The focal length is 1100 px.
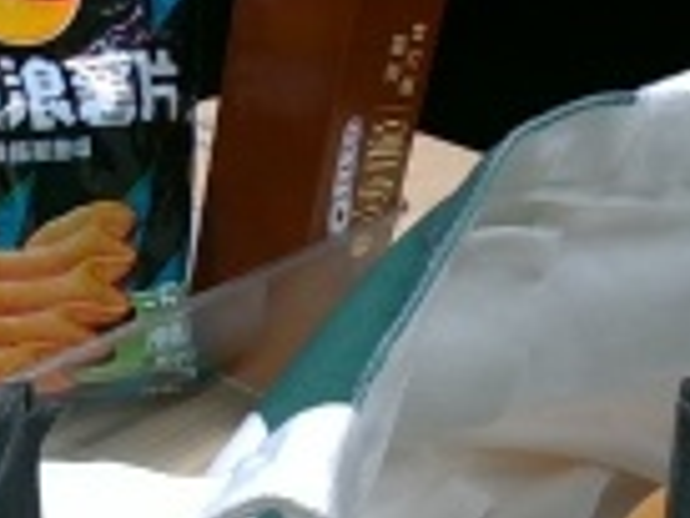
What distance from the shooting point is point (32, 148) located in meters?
0.33

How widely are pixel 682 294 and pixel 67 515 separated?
200 millimetres

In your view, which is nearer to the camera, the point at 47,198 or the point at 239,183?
the point at 47,198

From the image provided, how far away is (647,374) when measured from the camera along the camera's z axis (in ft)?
1.08

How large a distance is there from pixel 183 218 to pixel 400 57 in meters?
0.09

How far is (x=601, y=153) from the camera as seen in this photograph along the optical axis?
281 mm

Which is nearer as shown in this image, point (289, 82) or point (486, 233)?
point (486, 233)

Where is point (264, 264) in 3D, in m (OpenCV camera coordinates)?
(-0.028, 0.002, 0.379)

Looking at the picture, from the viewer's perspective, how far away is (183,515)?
17.6cm

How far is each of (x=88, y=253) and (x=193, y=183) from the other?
0.223ft

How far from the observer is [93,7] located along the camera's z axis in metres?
0.35

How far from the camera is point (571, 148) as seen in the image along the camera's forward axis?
27.2cm

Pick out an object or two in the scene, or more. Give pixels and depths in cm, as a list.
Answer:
- Oreo box (324, 42): 35.1 cm

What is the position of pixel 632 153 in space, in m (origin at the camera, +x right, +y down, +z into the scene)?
(0.072, -0.026, 0.287)

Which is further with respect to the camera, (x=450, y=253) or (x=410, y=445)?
(x=410, y=445)

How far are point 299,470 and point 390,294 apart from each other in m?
0.05

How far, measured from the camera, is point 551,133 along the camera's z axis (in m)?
0.26

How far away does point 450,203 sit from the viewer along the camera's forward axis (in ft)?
0.73
